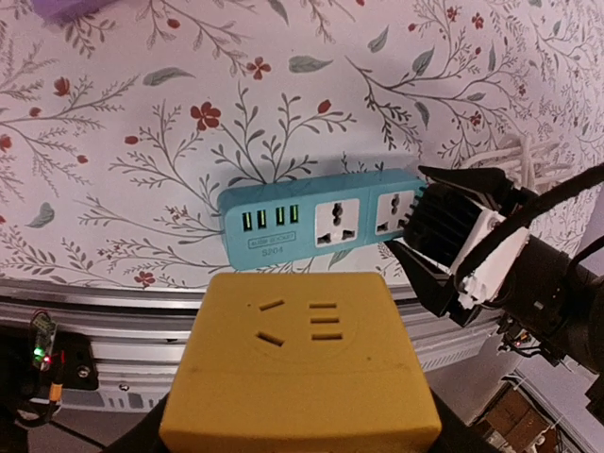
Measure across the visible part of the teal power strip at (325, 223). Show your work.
Physical size ~ 5.6 cm
Opposite edges: (319, 176), (329, 253)
Size in the image = sqrt((329 - 319)**2 + (253 - 176)**2) = 78 px
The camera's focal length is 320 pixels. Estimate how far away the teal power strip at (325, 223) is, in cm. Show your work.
Distance = focal length * physical size / size in the image = 320 * 5.6 / 78 = 23.0 cm
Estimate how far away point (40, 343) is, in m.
0.198
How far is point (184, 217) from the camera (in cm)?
21.6
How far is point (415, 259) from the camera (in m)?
0.223
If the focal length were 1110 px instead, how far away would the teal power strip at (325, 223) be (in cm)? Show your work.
Distance = focal length * physical size / size in the image = 1110 * 5.6 / 78 = 79.7 cm
